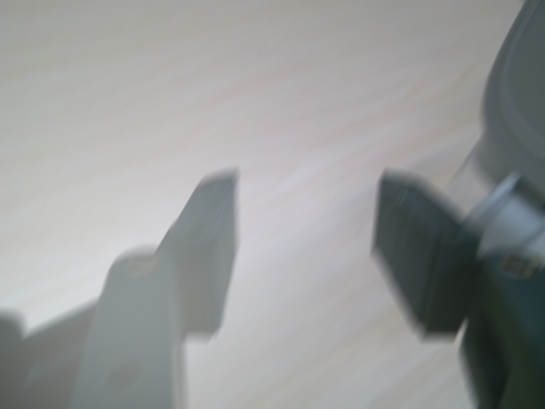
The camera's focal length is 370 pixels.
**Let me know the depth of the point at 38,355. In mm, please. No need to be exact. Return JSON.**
{"answer_mm": 66}

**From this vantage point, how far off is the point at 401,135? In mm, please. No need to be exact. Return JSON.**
{"answer_mm": 266}

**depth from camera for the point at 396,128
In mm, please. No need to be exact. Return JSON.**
{"answer_mm": 269}

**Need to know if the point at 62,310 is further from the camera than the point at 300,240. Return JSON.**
{"answer": false}

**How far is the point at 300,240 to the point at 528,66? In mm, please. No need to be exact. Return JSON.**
{"answer_mm": 133}

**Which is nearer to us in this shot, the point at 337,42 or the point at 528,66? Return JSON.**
{"answer": "point at 528,66"}

